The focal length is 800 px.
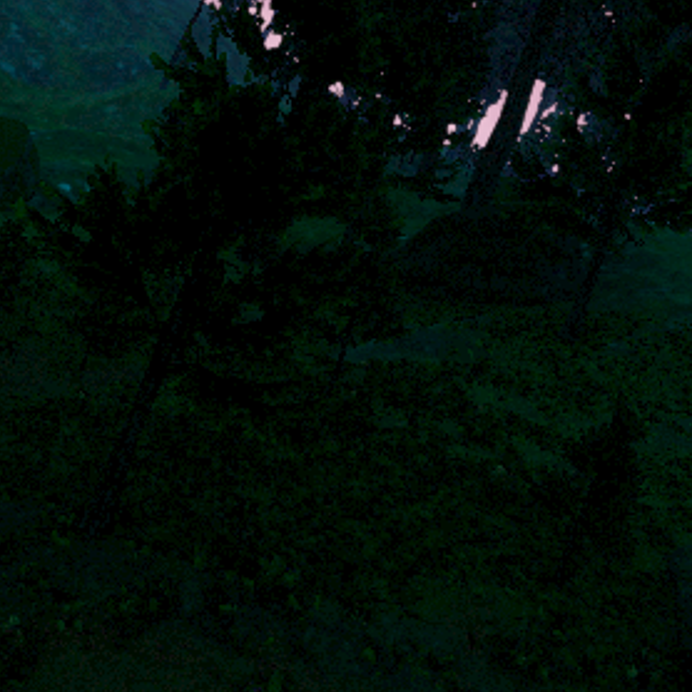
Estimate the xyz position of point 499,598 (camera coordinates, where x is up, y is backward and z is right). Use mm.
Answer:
(-4315, -15488, 2758)

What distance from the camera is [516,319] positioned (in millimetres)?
36694

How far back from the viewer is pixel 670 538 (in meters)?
20.2

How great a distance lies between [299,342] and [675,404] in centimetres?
1485

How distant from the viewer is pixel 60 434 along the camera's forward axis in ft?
67.9

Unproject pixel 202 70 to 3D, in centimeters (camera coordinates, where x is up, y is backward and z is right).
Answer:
(478, -1308, -247)

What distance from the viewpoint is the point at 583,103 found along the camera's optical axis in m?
32.5

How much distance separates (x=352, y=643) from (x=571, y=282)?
30835mm

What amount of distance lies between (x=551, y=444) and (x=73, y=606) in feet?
47.1

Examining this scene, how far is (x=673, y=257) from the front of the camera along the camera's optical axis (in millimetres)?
46542

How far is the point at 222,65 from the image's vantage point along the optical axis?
14939 mm

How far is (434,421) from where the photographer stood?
23.9 meters

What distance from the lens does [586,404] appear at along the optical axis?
27828 mm

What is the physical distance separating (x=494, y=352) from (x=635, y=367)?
19.2 feet

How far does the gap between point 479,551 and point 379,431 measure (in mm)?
6663

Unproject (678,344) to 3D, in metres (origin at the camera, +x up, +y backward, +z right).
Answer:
(0.34, -34.77, 14.27)

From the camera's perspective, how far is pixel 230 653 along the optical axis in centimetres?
1342

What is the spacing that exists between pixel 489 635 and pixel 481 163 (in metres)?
32.4
